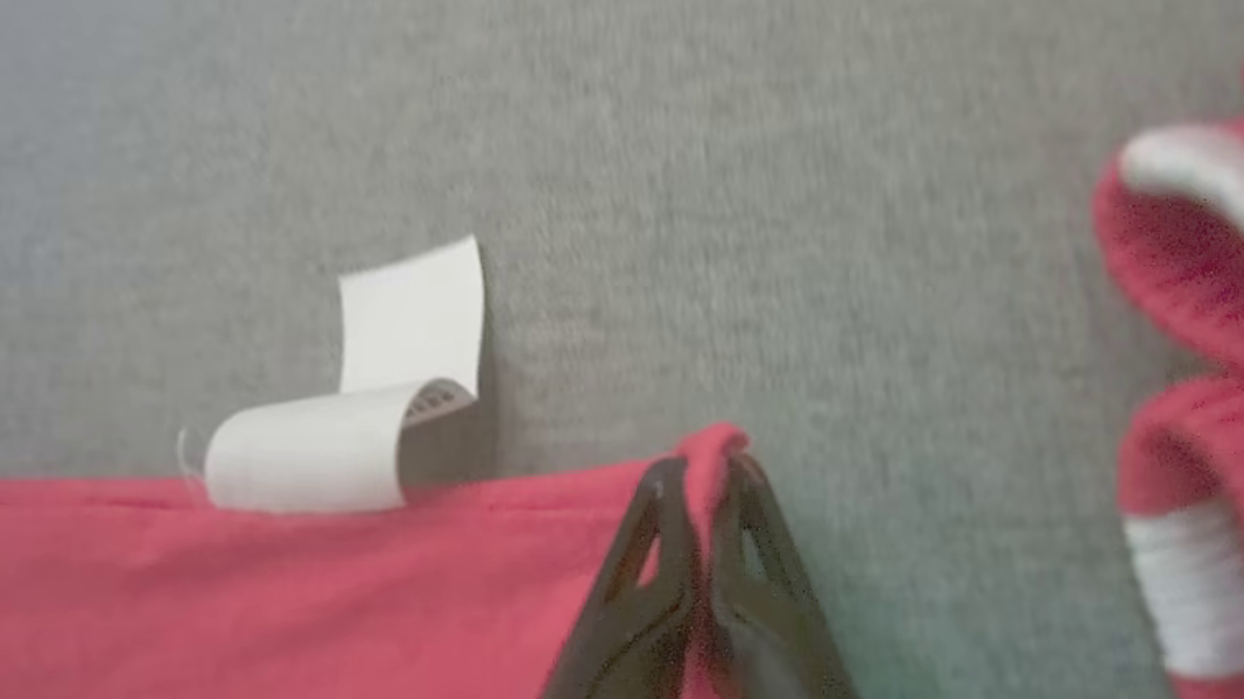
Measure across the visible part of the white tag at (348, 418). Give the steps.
Actual size ≈ 4.9 cm
Endpoints: (274, 510), (479, 259)
Size in pixels = √((479 - 274)² + (510 - 259)²) = 324 px
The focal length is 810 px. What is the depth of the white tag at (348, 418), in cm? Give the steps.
Distance = focal length × actual size / size in pixels = 810 × 4.9 / 324 = 12.3 cm
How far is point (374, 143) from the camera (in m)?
0.149
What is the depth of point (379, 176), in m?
0.145
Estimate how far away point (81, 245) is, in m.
0.158
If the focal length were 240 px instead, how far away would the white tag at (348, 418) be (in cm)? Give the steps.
Distance = focal length × actual size / size in pixels = 240 × 4.9 / 324 = 3.6 cm
